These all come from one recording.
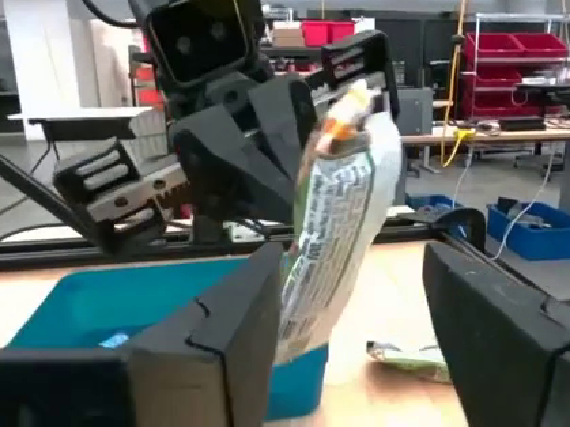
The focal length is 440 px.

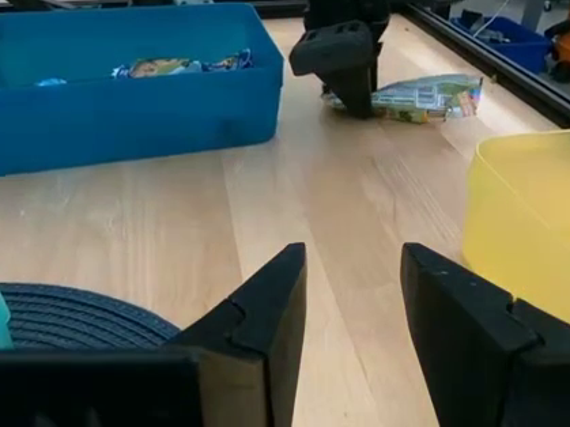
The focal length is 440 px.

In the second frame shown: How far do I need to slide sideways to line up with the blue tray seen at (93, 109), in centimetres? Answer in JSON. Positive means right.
{"right_cm": -16.0}
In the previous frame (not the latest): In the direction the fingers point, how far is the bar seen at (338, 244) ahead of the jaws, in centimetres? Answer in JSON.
{"answer_cm": 2.8}
